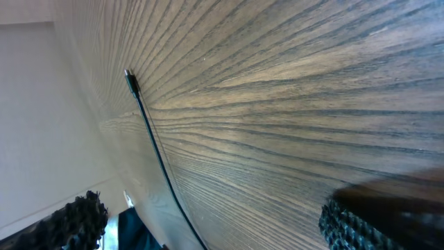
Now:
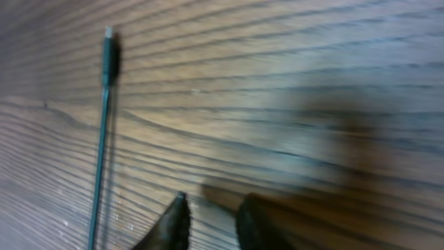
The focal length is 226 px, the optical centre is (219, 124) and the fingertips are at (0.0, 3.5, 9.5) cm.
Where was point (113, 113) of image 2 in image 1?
[146, 109]
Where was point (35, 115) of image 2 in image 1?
[133, 119]
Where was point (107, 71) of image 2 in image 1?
[132, 91]
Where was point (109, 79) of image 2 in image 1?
[135, 94]
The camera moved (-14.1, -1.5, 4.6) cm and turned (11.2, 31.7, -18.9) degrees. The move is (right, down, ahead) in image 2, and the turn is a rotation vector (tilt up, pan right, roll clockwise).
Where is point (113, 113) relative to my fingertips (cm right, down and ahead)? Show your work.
Match in image 1: (146, 109)
Lens distortion: small
With the camera's turn undone = (146, 109) rotated by (-11.2, -31.7, 18.9) degrees = (-36, 97)
Shift in x = -36 − 113 = -149 px
Pixels from centre = -36 − 219 = -255 px
Depth = (focal length × move right − pixels from centre × move ahead) / shift = (226 × (-14.1) − (-255) × 4.6) / (-149) = (-3186.6 − (-1173)) / (-149) = -2013.6 / (-149) = 13.5 cm
Right of the camera = (x − centre x) × depth / focal length = (113 − 219) × 13.5 / 226 = -6.3 cm
Down from the camera = (y − centre y) × depth / focal length = (113 − 124) × 13.5 / 226 = -0.7 cm
From the fingertips = (right, down, depth) − fingertips = (-6.3, -0.7, 13.5) − (0.0, 3.5, 9.5) = (-6.3, -4.2, 4.0) cm
If I closed now, would that point be between the fingertips? no
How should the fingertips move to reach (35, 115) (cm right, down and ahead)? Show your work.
Match in image 1: (133, 119)
Lens distortion: small
With the camera's turn undone = (133, 119) rotated by (-11.2, -31.7, 18.9) degrees = (-71, 102)
Shift in x = -71 − 35 = -106 px
Pixels from centre = -71 − 219 = -290 px
Depth = (focal length × move right − pixels from centre × move ahead) / shift = (226 × (-14.1) − (-290) × 4.6) / (-106) = (-3186.6 − (-1334)) / (-106) = -1852.6 / (-106) = 17.5 cm
Right of the camera ≈ -14.5 cm
Down from the camera ≈ -0.7 cm
From the fingertips = (right, down, depth) − fingertips = (-14.5, -0.7, 17.5) − (0.0, 3.5, 9.5) = (-14.5, -4.2, 8.0) cm
If I closed now, would that point be between the fingertips? no
